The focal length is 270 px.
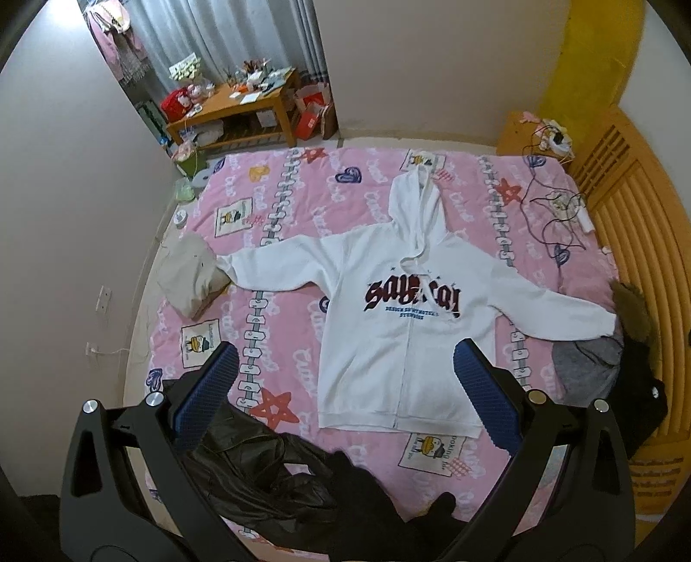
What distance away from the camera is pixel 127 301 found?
4.681 ft

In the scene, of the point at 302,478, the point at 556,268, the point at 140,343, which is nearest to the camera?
the point at 302,478

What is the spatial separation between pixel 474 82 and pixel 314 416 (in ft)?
6.617

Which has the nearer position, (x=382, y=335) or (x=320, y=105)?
(x=382, y=335)

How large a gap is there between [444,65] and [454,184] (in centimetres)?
93.2

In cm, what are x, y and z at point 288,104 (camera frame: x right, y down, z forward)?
(-44.3, -129.6, 177.4)

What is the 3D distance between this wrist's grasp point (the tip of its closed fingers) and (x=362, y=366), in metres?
0.735

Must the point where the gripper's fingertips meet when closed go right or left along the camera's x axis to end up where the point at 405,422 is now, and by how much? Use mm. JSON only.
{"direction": "right", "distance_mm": 186}

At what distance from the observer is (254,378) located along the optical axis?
2.750 feet

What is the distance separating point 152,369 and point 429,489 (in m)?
1.157

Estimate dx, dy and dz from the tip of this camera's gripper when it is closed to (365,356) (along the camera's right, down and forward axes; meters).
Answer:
(0.064, 0.239, 0.692)

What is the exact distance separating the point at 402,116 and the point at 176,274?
1.730 meters

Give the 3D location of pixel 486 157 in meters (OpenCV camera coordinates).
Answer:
(0.708, -0.566, 1.119)

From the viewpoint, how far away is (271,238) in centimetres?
105.5

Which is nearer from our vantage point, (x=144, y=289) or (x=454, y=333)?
(x=454, y=333)

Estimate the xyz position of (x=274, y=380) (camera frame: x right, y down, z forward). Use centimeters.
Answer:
(-23.8, 36.9, 82.9)

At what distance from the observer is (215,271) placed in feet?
3.075

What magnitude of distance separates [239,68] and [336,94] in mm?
946

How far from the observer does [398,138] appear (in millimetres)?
1821

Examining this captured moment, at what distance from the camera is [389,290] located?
898 millimetres

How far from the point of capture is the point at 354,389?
2.561ft

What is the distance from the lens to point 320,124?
182.1cm

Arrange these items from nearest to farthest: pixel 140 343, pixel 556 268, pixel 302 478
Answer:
1. pixel 302 478
2. pixel 556 268
3. pixel 140 343

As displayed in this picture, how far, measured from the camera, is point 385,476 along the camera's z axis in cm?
65.7

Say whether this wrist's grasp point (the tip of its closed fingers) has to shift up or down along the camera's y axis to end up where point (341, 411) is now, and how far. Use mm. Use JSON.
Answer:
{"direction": "down", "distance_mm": 404}

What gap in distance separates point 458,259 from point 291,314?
63.4 cm
